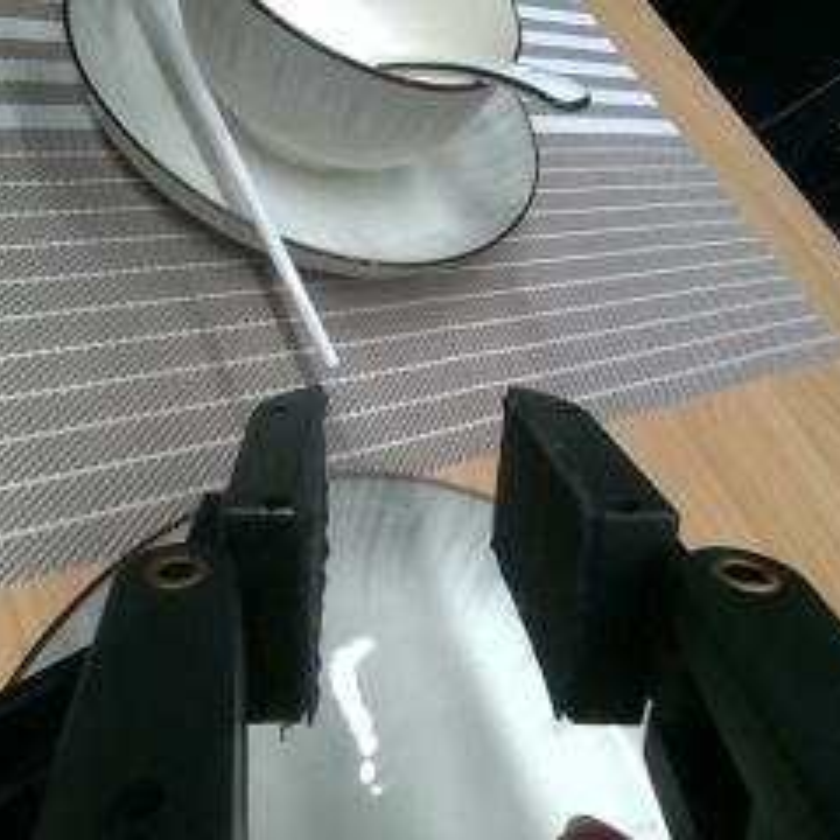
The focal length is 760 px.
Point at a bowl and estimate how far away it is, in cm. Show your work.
Position in the image: (337, 113)
Endpoints: (211, 84), (484, 84)
Apparent size = 484 − 211 = 273 px
Actual size ≈ 8.5 cm
Distance = focal length × actual size ÷ apparent size = 760 × 8.5 ÷ 273 = 23.7 cm
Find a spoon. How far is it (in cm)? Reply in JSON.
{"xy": [554, 89], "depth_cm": 21.4}
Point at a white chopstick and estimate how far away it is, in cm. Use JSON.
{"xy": [194, 82], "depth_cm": 24.2}
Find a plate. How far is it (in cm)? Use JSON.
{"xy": [383, 222], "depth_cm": 28.1}
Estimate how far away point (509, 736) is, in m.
0.192
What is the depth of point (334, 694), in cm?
18.1
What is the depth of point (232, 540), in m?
0.074
